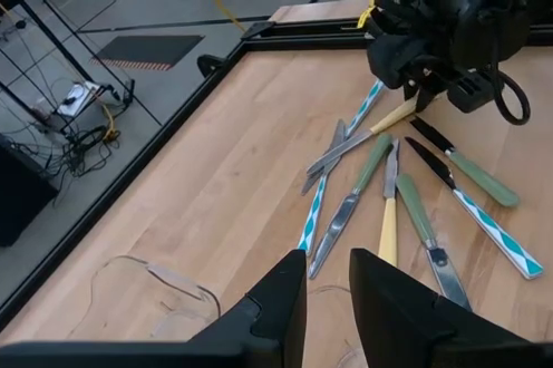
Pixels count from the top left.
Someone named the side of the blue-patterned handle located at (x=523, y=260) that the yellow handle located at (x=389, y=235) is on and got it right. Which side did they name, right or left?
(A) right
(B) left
B

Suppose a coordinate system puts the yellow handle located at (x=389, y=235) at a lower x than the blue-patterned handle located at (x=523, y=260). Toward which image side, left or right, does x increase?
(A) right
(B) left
A

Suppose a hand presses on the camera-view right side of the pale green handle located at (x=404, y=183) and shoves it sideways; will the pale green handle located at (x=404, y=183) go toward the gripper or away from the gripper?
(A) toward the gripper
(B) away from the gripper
A

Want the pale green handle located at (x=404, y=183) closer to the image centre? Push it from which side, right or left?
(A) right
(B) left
A

